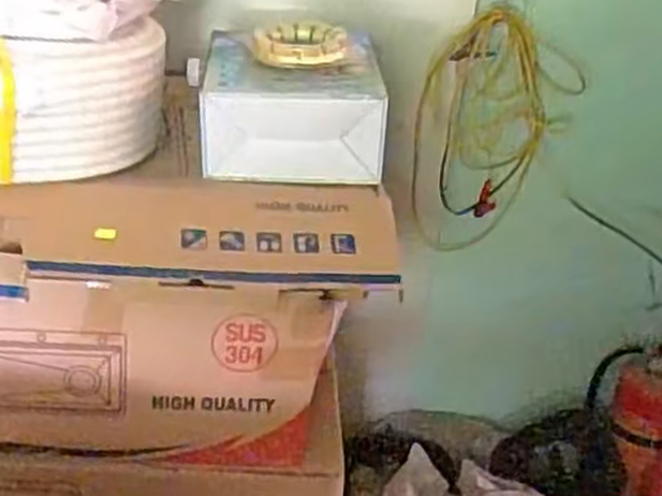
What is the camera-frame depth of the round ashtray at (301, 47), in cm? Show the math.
Opposite edges: (252, 44), (349, 44)
Actual size parallel to the image plane ~ 12.5 cm
Size in pixels = 349 - 252 = 97 px
Focal length ~ 850 px
Depth = focal length * actual size / size in pixels = 850 * 12.5 / 97 = 109.5 cm
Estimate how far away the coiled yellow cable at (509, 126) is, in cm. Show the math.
Opposite edges: (555, 47), (427, 244)
Actual size parallel to the image plane ~ 40.2 cm
Size in pixels = sqrt((555 - 427)**2 + (244 - 47)**2) = 235 px
Depth = focal length * actual size / size in pixels = 850 * 40.2 / 235 = 145.4 cm
